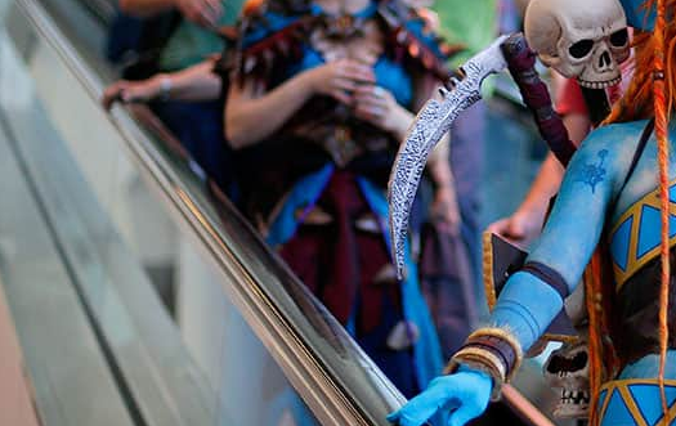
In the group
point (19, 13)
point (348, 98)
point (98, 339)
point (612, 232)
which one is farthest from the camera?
point (19, 13)

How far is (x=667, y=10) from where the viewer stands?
7.22ft

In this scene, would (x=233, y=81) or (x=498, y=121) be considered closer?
(x=233, y=81)

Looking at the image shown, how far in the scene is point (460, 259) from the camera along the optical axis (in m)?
4.01

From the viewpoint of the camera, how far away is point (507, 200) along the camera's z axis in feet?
16.4

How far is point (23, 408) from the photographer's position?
14.8 feet

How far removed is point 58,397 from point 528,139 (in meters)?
1.95

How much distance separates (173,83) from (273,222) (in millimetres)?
871

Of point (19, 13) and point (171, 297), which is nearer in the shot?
point (171, 297)

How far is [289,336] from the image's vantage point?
8.38 feet

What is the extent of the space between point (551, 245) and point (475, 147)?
8.38ft

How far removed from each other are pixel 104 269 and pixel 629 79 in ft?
7.94

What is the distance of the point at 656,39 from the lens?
2.20 metres

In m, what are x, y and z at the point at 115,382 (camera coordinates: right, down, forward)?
(-0.60, 0.46, 3.99)

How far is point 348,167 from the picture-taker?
3.58 metres

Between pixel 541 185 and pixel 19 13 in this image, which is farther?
pixel 19 13

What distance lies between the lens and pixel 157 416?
3.61 meters

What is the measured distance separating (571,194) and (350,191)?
4.79 feet

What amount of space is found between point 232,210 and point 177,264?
553mm

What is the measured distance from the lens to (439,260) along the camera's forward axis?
3.97 metres

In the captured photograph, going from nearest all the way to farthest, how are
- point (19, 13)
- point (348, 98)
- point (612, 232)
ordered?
point (612, 232)
point (348, 98)
point (19, 13)

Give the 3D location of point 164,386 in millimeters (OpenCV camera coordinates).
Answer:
(-426, 427, 3640)

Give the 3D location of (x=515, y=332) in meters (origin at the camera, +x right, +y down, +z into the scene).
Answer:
(0.24, 0.16, 1.95)
